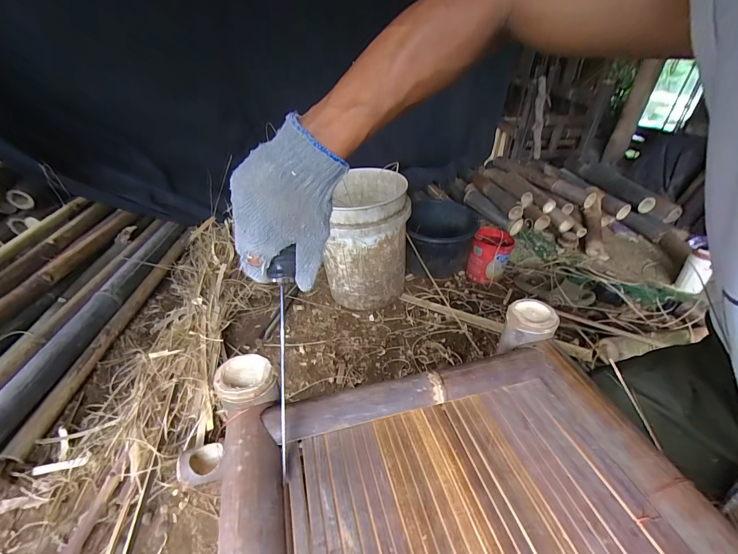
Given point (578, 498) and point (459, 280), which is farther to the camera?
point (459, 280)

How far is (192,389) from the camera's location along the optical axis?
30.19 inches

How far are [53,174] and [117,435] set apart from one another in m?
0.906

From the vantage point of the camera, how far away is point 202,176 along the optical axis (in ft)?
4.613

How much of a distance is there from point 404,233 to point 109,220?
0.999m

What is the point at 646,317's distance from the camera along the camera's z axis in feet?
3.524

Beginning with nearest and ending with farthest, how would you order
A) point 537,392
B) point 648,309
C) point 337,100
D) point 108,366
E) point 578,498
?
1. point 337,100
2. point 578,498
3. point 537,392
4. point 108,366
5. point 648,309

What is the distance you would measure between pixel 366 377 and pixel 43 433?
2.399 feet

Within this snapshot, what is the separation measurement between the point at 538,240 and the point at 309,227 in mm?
1390

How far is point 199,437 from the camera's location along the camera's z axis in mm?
736

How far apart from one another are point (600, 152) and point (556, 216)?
120.1 cm

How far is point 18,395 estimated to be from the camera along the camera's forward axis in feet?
2.363

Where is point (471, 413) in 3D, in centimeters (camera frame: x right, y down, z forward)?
(12.2, 16.3, 40.8)

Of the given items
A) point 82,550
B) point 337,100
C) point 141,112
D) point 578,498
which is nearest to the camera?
point 337,100

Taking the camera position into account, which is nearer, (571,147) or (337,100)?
(337,100)

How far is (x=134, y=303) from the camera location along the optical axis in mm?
1034

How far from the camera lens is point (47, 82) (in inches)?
44.12

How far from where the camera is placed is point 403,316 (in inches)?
42.34

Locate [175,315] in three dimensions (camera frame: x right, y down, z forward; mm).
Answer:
(-593, 117, 1045)

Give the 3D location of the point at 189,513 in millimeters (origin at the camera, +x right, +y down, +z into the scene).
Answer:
(-338, 445, 641)

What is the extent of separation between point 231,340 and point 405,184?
2.231 feet

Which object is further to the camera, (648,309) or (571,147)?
(571,147)

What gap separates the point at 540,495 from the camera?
1.082 feet
